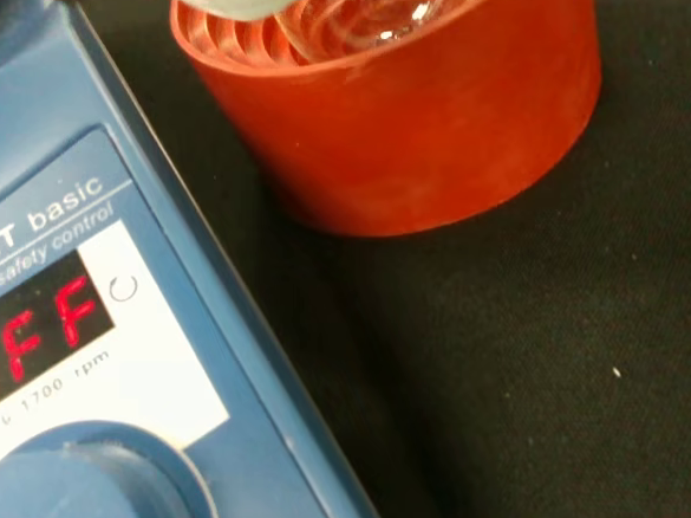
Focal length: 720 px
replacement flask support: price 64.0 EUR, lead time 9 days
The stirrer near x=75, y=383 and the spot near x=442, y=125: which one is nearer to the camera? The stirrer.
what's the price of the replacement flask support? 64.0 EUR
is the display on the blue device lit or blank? The display is lit, with glowing red characters.
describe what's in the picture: A blue lab device with a digital display and a knob sits beside a red ring-shaped holder with something clear and rounded in it, all on a black surface.
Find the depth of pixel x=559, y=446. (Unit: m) 0.126 m.
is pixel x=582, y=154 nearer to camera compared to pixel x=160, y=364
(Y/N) N.
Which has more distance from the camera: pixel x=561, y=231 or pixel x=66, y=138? Pixel x=561, y=231.
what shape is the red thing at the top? It's a round ring, like a short cylinder with a ridged hollow inside.
